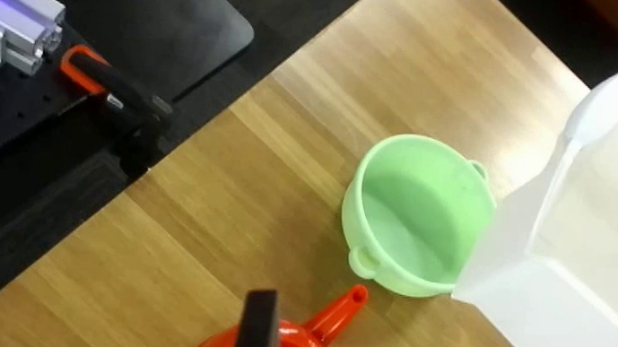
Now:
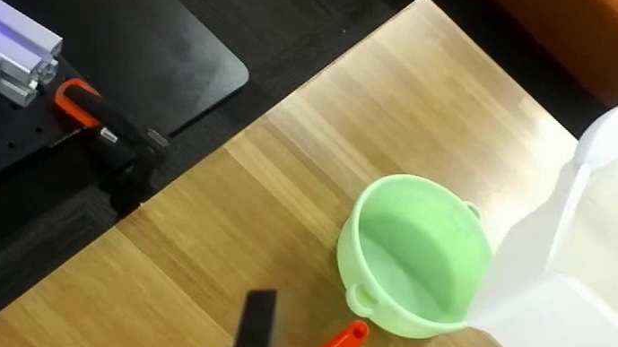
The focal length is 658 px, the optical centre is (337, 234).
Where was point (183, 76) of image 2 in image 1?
[188, 37]
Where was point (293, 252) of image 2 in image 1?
[298, 213]
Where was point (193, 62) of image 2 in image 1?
[198, 22]
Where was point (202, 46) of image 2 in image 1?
[207, 4]
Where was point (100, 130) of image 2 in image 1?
[105, 96]
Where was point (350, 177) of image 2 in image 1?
[355, 135]
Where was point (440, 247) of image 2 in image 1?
[445, 205]
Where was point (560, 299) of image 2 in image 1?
[540, 279]
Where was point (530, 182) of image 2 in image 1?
[540, 136]
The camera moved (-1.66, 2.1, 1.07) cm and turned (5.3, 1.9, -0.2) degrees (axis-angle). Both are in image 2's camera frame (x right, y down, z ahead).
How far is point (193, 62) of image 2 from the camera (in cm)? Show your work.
Same point in image 1: (198, 22)
Lens distortion: small
With the camera's turn undone = (198, 22) rotated by (-5.3, -1.9, 0.2) degrees = (179, 86)
Disparity in y = 86 - 62 = 24 px
Pixels from centre = 86 - 234 = -148 px
Depth = (focal length · move down - pixels from centre · move ahead) / disparity = (658 · 2.1 - (-148) · 1.07) / 24 = (1381.8 - (-158.36)) / 24 = 1540.16 / 24 = 64.2 cm
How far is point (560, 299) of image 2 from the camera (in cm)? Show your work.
Same point in image 1: (540, 279)
Lens distortion: small
With the camera's turn undone = (540, 279) rotated by (-5.3, -1.9, 0.2) degrees = (518, 341)
Disparity in x = 518 - 560 = -42 px
Pixels from centre = 518 - 337 = 181 px
Depth = (focal length · move right - pixels from centre · move ahead) / disparity = (658 · (-1.66) - 181 · 1.07) / (-42) = (-1092.28 - 193.67) / (-42) = -1285.95 / (-42) = 30.6 cm
